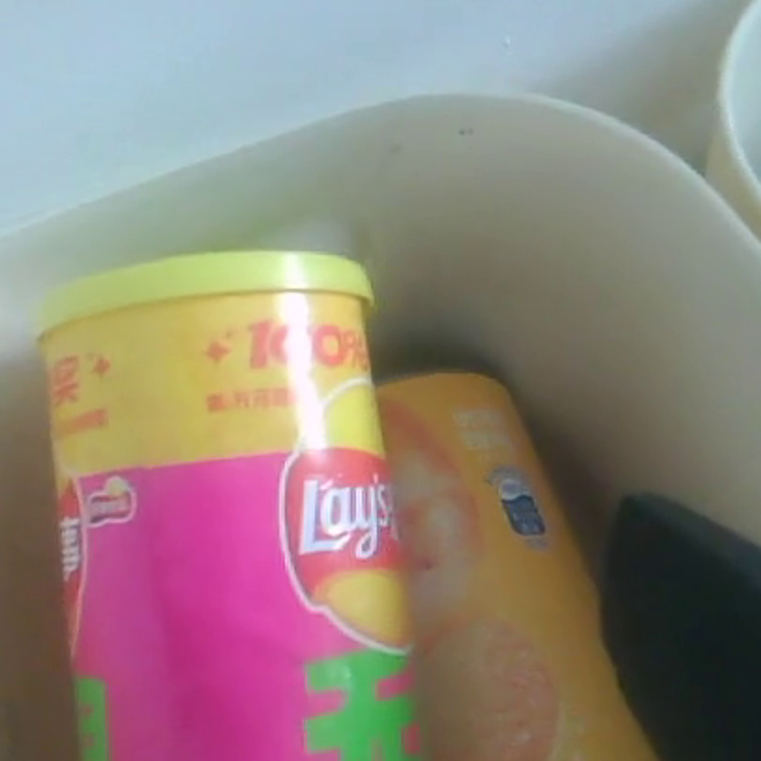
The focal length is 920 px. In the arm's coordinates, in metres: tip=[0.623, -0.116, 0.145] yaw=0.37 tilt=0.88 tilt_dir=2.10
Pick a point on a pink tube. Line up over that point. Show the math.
Pink tube: at (201, 703)
Going straight down, the gripper lands at: (305, 664)
Gap right in the image ≈ -0.017 m
Gap up in the image ≈ -0.006 m
Image right, in the arm's axes = (cos(yaw), sin(yaw)) = (cos(0.37), sin(0.37)) = (0.932, 0.362)
Image up, in the arm's axes = (-sin(yaw), cos(yaw)) = (-0.362, 0.932)
Move = gap right × image right + gap up × image up = -0.017 × (0.932, 0.362) + (-0.006) × (-0.362, 0.932) = (-0.014, -0.012) m
New position = tip + move = (0.623, -0.116) + (-0.014, -0.012) = (0.609, -0.128) m
Distance to move = √((-0.014)² + (-0.012)²) = 0.018 m
Already lined up (within 0.02 m)? 0.018 < 0.02, so yes
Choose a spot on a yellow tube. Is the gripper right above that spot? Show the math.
Yellow tube: at (499, 664)
Going straight down, the gripper lands at: (305, 664)
Gap right in the image ≈ 0.035 m
Gap up in the image ≈ 0.009 m
Image right, in the arm's axes = (cos(yaw), sin(yaw)) = (cos(0.37), sin(0.37)) = (0.932, 0.362)
Image up, in the arm's axes = (-sin(yaw), cos(yaw)) = (-0.362, 0.932)
Move = gap right × image right + gap up × image up = 0.035 × (0.932, 0.362) + 0.009 × (-0.362, 0.932) = (0.029, 0.021) m
New position = tip + move = (0.623, -0.116) + (0.029, 0.021) = (0.652, -0.095) m
Distance to move = √(0.029² + 0.021²) = 0.036 m
Lined up (within 0.02 m)? 0.036 ≥ 0.02, so no
